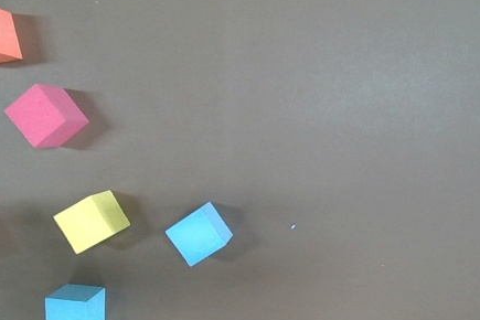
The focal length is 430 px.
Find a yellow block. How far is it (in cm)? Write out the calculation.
Pixel: (94, 219)
Endpoints: (80, 200), (103, 240)
Size in pixels = sqrt((103 - 80)**2 + (240 - 200)**2) = 46 px
True size ~ 6.0 cm
Distance = focal length * true size / size in pixels = 430 * 6.0 / 46 = 56.1 cm
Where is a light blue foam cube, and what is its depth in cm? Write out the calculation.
Pixel: (200, 234)
Endpoints: (178, 249), (222, 220)
Size in pixels = sqrt((222 - 178)**2 + (249 - 220)**2) = 53 px
True size ~ 7.2 cm
Distance = focal length * true size / size in pixels = 430 * 7.2 / 53 = 58.4 cm
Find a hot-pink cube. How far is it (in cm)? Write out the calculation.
Pixel: (45, 113)
Endpoints: (23, 135), (70, 96)
Size in pixels = sqrt((70 - 23)**2 + (135 - 96)**2) = 61 px
True size ~ 8.2 cm
Distance = focal length * true size / size in pixels = 430 * 8.2 / 61 = 57.8 cm
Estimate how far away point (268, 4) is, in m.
0.57
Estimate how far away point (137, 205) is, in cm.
63.3
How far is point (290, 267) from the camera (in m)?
0.65
